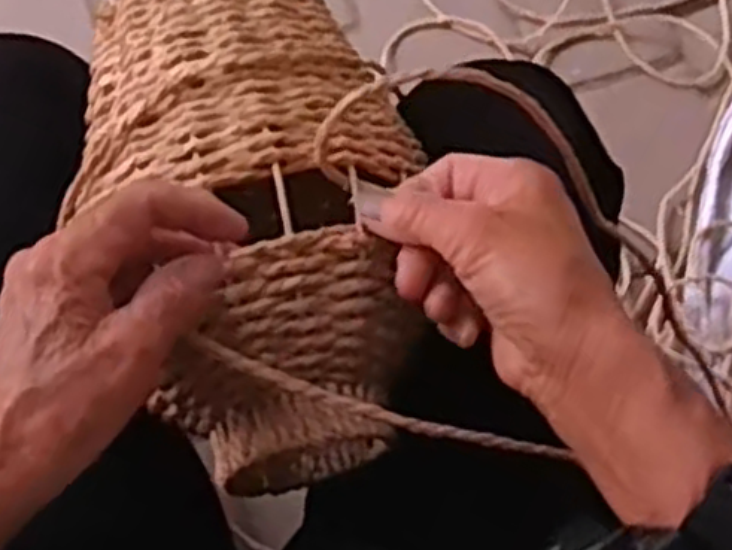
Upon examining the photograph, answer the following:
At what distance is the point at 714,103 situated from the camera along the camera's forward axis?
3.440 ft

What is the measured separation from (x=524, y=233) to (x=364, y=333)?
91 mm

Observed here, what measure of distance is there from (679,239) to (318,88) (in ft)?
2.050

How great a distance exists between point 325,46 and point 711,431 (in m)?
0.248

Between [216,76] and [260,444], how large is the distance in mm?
162

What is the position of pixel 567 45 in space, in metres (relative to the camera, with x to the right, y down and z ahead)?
(0.210, -0.240, 1.061)

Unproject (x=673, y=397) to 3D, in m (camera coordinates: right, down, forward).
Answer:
(0.110, 0.044, 0.361)

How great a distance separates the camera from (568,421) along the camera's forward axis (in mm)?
388

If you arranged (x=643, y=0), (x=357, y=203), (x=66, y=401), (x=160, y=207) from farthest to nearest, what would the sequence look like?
1. (x=643, y=0)
2. (x=357, y=203)
3. (x=160, y=207)
4. (x=66, y=401)

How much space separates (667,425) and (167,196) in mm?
200

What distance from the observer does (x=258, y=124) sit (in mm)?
430

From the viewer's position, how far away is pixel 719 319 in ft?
3.097

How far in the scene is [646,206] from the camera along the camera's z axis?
99.6cm

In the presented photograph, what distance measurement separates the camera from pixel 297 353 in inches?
16.70

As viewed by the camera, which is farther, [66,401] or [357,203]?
[357,203]

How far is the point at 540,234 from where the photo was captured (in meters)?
0.380

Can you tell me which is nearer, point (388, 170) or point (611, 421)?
point (611, 421)

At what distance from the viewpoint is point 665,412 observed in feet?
1.175

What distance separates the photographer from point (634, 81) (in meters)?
1.054

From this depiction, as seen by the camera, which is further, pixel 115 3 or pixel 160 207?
pixel 115 3

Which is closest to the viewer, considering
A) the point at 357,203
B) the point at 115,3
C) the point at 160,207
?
the point at 160,207

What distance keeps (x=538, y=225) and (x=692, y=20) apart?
80.2 centimetres

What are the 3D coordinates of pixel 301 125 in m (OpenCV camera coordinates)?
(-0.027, -0.063, 0.432)
